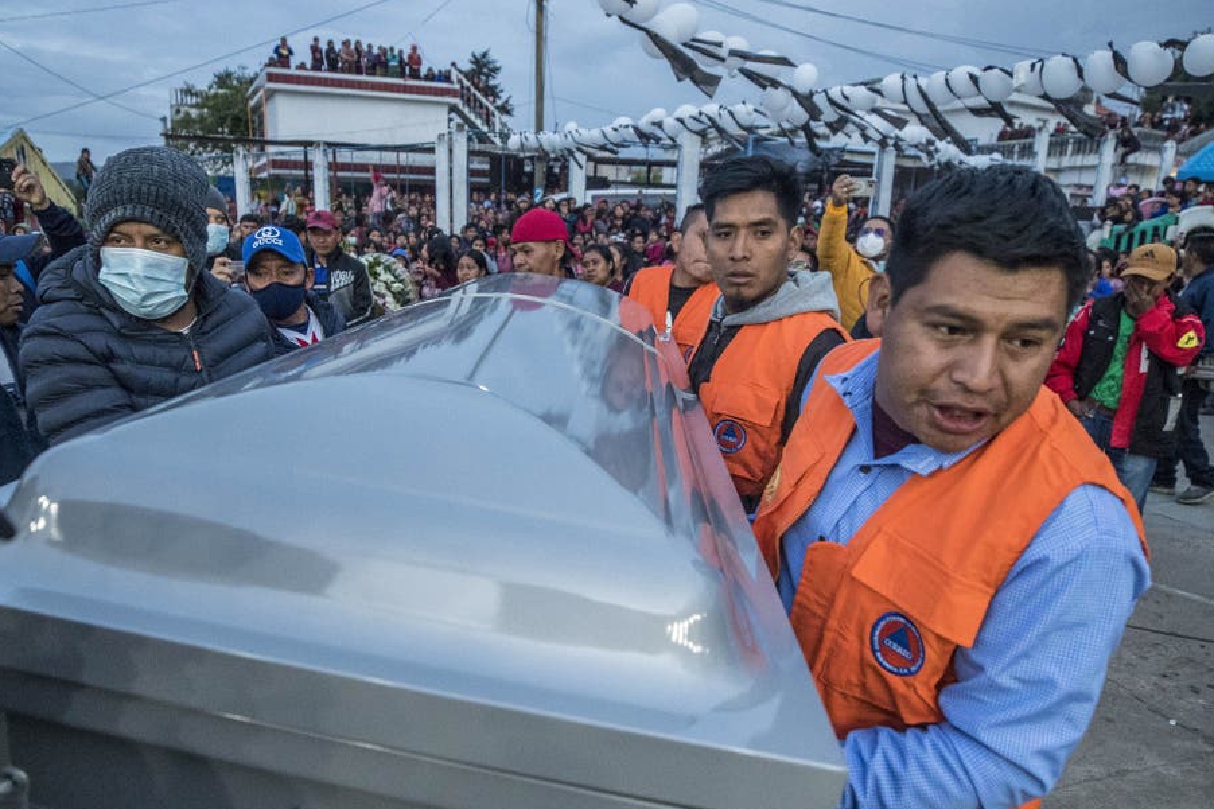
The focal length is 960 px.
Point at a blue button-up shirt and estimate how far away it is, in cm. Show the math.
Location: (1011, 645)
Opposite edges: (875, 354), (1011, 806)
Span in pixels = √((1011 − 875)² + (806 − 354)²) = 472 px
Real span ≈ 42.9 cm
Distance = focal length × real span / span in pixels = 960 × 42.9 / 472 = 87.3 cm
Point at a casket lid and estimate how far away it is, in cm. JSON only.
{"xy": [421, 566], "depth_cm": 82.8}
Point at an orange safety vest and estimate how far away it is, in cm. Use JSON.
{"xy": [906, 660], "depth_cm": 94.8}
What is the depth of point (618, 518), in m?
0.849
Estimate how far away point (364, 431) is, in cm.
91.2
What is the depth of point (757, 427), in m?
1.680
